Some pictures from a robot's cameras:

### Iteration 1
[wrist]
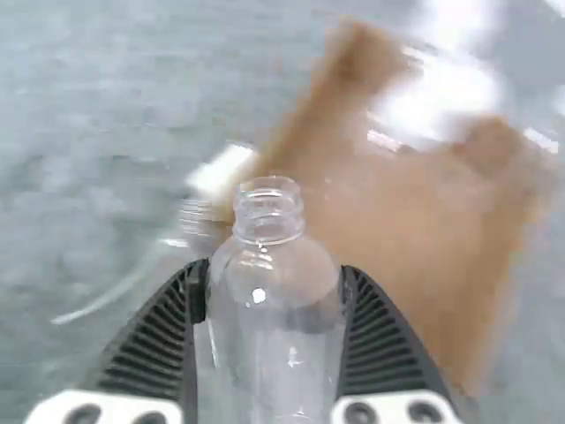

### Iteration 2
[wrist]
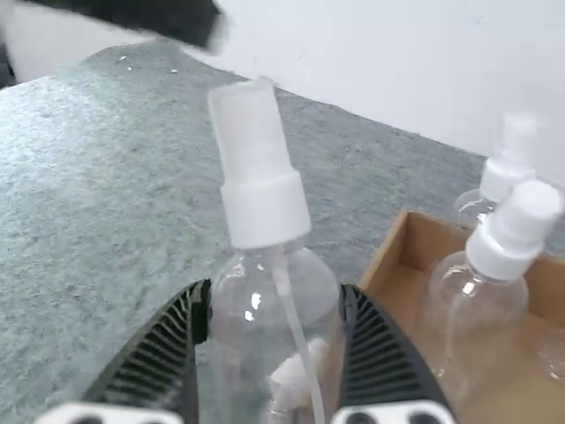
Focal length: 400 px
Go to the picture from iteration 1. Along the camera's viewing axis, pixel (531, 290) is 0.279 metres out.
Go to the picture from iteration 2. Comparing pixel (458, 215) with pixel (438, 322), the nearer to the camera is pixel (438, 322).
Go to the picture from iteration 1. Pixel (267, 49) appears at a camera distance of 0.300 metres.
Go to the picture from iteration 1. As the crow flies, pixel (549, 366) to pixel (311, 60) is 0.271 metres.
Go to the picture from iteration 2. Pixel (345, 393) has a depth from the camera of 0.085 metres.
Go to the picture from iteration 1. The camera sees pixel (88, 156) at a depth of 0.252 metres.
